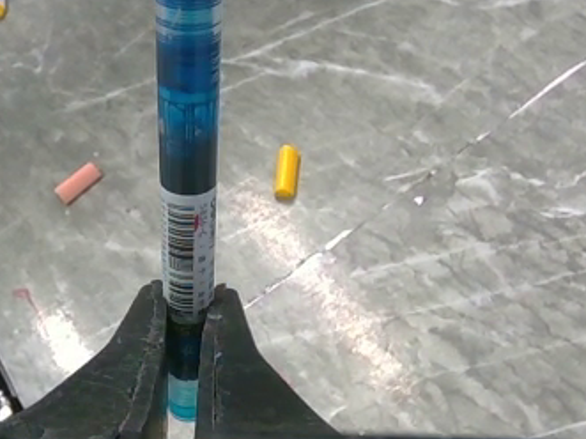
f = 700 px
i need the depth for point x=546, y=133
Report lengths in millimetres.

422 mm

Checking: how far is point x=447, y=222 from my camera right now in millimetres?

405 mm

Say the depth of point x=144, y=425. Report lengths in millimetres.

76 mm

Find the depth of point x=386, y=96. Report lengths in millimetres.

446 mm

